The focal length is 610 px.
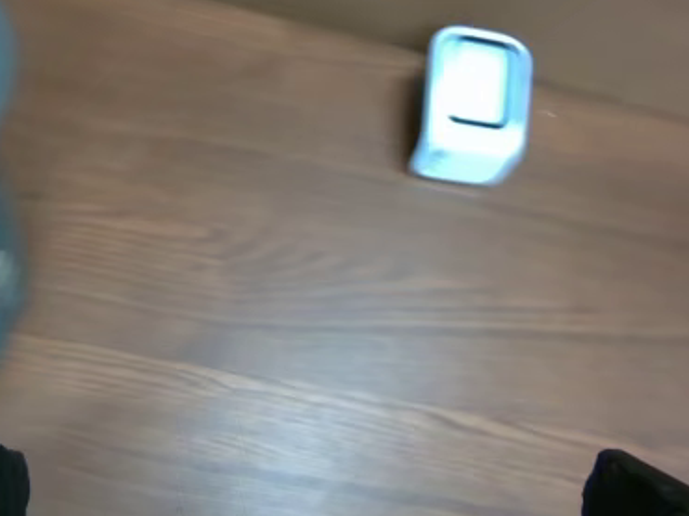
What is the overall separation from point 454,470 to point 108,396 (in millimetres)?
290

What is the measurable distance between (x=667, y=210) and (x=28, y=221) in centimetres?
63.9

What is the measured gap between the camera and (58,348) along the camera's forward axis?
46.6 centimetres

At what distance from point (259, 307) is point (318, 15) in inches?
13.03

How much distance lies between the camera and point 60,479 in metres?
0.435

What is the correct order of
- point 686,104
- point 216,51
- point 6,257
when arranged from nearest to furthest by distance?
point 6,257, point 216,51, point 686,104

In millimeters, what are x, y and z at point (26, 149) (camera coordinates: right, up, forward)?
(-284, 97, 516)

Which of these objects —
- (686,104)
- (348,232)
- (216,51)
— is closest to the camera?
(348,232)

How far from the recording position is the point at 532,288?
23.39 inches

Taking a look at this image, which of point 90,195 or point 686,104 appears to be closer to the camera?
point 90,195

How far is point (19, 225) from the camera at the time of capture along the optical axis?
492 millimetres

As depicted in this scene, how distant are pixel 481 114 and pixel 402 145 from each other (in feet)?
0.286

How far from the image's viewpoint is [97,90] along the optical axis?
55.4cm

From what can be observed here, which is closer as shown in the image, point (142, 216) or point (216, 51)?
point (142, 216)

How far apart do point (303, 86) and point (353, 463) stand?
0.365 m

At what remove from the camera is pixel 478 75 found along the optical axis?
567mm

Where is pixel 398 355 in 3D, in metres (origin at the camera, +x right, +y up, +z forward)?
(0.046, -0.086, 0.536)

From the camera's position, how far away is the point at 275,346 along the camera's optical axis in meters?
0.512

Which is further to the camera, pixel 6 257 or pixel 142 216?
pixel 142 216

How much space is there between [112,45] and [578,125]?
19.66 inches

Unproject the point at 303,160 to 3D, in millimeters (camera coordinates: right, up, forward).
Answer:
(-41, 94, 582)

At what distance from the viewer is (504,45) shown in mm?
575

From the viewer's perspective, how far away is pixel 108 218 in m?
0.513
